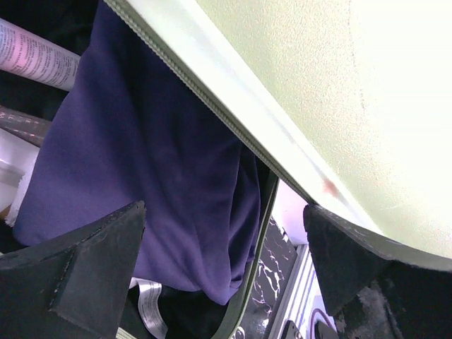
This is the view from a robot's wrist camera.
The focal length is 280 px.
Is the navy cloth seen at [132, 137] within 7 centimeters of the gripper's fingertips by straight-line distance?
Answer: no
Image-space vertical direction needed to move the white bottle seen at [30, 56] onto the navy cloth seen at [132, 137]: up or down?
Answer: down
Can you say whether moving the gripper left would take it toward the white bottle?
Answer: yes
